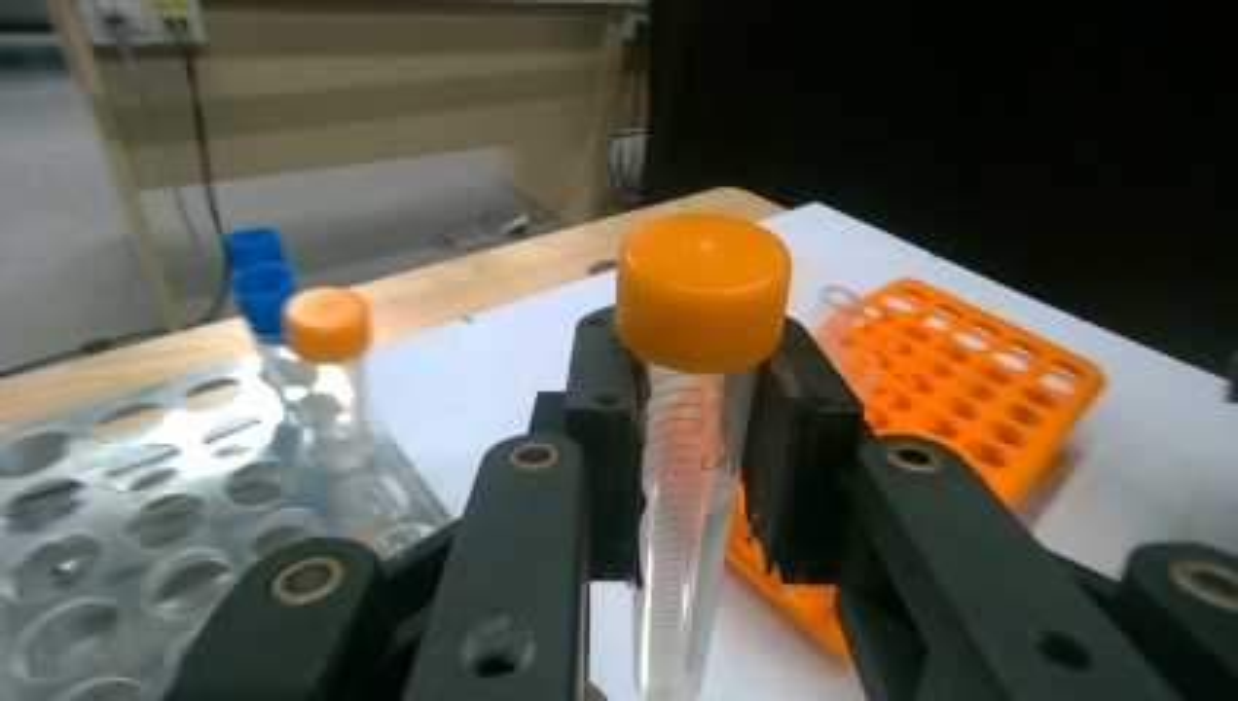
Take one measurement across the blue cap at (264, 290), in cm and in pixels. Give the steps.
Physical size ~ 2.1 cm
Endpoints: (264, 264), (264, 340)
Size in pixels = 340 - 264 = 76 px
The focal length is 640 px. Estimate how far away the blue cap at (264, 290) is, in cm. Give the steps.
Distance from the camera = focal length * physical size / size in pixels = 640 * 2.1 / 76 = 17.7 cm
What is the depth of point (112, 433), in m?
0.191
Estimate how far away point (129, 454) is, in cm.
18.5
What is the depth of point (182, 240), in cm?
136.5
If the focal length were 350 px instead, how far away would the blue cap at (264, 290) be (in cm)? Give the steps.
Distance from the camera = focal length * physical size / size in pixels = 350 * 2.1 / 76 = 9.7 cm
